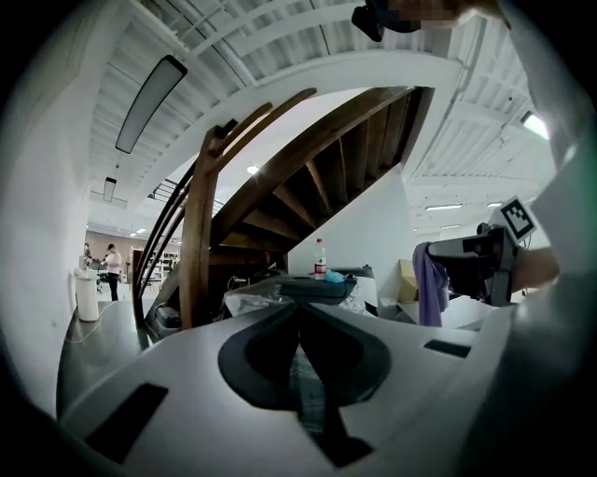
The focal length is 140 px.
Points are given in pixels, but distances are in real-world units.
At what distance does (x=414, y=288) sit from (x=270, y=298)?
1.28 meters

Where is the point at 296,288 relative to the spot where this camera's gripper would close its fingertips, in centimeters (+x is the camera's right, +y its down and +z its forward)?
(-0.8, 17.0, 47.2)

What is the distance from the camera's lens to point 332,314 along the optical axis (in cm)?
8.7

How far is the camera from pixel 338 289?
56.2 centimetres

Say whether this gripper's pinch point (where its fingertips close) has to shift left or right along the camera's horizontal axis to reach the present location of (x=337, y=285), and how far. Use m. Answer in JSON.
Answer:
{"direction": "right", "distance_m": 0.177}

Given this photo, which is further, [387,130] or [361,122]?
[387,130]

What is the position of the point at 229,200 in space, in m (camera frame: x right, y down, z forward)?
(-0.451, -0.243, 0.896)

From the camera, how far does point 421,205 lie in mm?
3030

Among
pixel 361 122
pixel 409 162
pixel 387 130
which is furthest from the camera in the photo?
pixel 409 162

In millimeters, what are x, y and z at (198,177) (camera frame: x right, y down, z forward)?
(-713, -430, 865)

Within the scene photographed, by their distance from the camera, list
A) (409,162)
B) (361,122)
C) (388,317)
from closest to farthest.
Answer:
(361,122), (388,317), (409,162)

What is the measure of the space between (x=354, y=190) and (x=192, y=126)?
6.742 feet

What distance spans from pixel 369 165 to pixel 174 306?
8.371 feet

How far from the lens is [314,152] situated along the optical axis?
74.2 cm

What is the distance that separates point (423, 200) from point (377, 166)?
270.7cm

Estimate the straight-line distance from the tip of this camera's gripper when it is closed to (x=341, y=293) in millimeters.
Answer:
495

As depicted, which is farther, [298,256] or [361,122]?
[298,256]

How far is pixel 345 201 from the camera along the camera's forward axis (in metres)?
1.74

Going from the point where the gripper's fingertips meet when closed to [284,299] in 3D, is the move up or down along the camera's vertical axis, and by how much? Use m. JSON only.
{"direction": "down", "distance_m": 0.199}

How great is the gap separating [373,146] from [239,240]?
1525mm

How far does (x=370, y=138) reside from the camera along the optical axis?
3.354 ft

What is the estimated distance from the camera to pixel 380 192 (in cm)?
171.8

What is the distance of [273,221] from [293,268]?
3.121 feet

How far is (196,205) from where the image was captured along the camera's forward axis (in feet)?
2.70

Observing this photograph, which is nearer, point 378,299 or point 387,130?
point 387,130

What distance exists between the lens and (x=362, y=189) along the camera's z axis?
171.8cm

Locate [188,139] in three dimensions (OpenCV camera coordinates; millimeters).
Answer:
(-1156, -1049, 1121)
